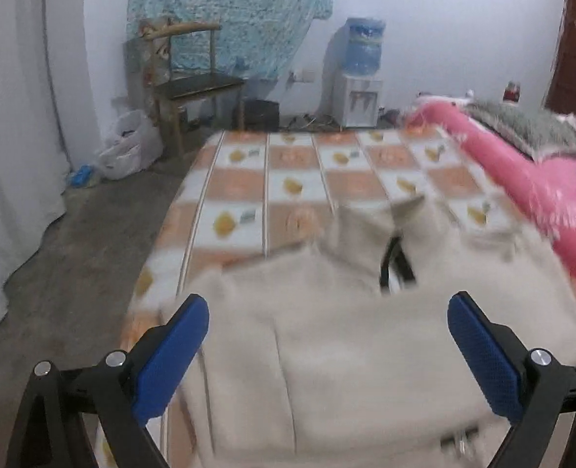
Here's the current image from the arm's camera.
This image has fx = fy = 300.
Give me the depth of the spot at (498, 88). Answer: Looking through the camera, the spot at (498, 88) is about 1895 millimeters away.
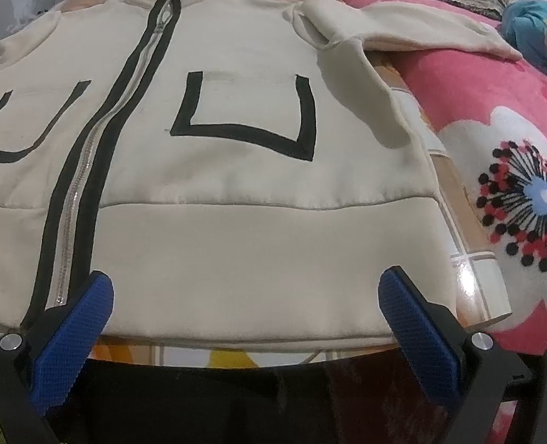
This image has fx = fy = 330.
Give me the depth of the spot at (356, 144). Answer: Looking through the camera, the spot at (356, 144) is about 261 millimeters away.
